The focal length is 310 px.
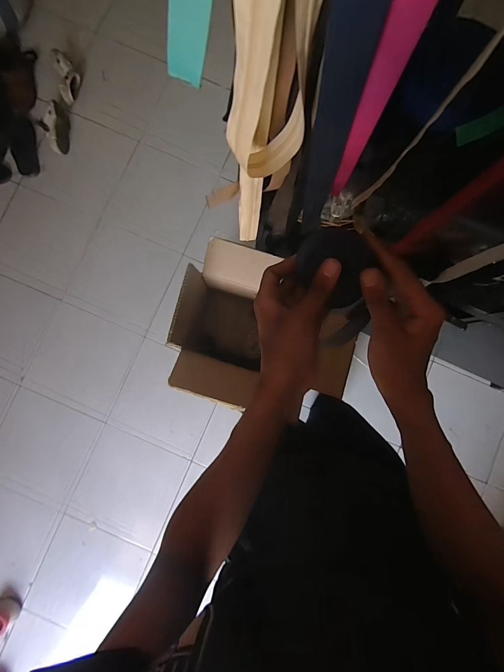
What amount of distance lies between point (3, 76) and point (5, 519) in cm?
182.5

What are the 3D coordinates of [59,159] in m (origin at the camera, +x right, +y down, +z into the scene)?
(-0.840, -0.773, 1.368)

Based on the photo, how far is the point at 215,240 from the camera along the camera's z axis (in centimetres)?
67.7

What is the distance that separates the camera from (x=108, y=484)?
131.0 cm

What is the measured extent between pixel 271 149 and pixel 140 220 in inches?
44.72

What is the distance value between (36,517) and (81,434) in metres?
0.38

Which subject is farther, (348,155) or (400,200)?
(400,200)

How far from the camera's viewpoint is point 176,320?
63.5cm

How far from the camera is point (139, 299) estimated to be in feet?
4.50

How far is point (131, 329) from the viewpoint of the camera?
136.9 centimetres

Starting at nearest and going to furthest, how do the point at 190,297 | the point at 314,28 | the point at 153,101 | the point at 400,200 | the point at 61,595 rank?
the point at 314,28 < the point at 400,200 < the point at 190,297 < the point at 61,595 < the point at 153,101

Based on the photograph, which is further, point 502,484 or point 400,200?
point 502,484

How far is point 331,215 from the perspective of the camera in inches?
23.81

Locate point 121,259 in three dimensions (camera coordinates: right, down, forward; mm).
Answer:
(-562, -330, 1348)

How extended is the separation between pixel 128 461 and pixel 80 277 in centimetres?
82.4

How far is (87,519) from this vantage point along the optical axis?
1.26 metres

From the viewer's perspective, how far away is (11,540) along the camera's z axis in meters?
1.29

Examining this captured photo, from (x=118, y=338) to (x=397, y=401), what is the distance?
1.29 m

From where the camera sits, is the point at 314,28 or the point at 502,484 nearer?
the point at 314,28

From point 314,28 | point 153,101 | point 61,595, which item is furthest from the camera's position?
point 153,101

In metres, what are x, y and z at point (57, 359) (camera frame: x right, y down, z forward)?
(-0.848, 0.101, 1.363)

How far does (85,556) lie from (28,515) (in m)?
0.30

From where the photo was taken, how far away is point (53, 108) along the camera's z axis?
129.4cm
